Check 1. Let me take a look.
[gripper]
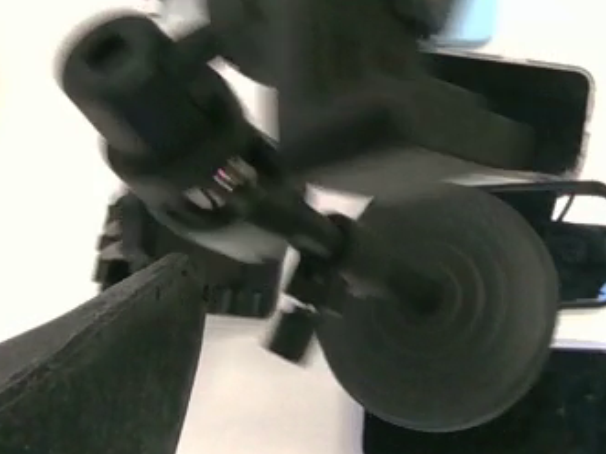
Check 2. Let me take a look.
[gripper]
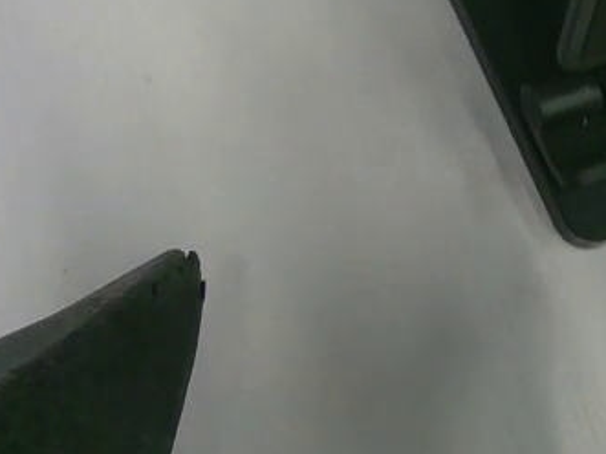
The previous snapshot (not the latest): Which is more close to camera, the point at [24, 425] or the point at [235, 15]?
point at [24, 425]
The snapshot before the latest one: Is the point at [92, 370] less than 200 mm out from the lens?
Yes.
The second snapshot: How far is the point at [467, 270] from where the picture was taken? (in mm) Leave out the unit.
185
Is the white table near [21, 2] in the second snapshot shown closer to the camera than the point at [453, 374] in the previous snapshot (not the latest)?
Yes.
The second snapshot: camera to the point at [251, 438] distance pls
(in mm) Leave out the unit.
181
